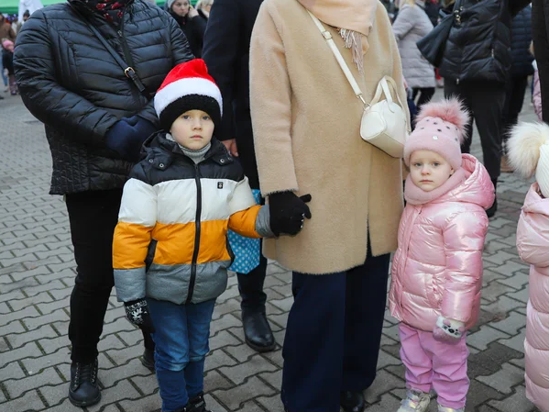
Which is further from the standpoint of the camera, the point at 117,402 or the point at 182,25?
the point at 182,25

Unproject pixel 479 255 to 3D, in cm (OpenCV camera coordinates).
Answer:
(76, 19, 235)

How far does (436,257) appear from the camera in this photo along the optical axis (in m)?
2.42

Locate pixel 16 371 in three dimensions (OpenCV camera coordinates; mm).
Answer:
(-1292, 828, 3493)

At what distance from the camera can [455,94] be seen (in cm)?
538

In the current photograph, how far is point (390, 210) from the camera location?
8.74ft

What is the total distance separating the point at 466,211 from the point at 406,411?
931 millimetres

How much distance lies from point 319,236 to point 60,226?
13.5ft

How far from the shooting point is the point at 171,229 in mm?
2506

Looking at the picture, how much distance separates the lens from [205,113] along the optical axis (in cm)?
250

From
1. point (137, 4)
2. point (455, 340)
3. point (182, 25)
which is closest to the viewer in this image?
point (455, 340)

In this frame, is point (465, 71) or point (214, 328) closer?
point (214, 328)

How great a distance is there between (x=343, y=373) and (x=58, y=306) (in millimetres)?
2164

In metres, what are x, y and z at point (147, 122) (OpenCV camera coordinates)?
(-0.52, -0.34, 2.72)

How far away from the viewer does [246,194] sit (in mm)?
2638

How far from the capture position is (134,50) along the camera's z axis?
9.32ft

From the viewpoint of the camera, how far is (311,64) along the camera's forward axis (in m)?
2.44

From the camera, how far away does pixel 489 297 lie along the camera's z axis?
3.90 m

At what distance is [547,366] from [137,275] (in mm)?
1469

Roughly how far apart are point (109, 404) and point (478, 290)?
178 cm

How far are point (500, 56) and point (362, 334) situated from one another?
316cm

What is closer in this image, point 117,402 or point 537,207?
point 537,207

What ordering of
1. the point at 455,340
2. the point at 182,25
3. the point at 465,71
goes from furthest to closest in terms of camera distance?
the point at 182,25 > the point at 465,71 > the point at 455,340
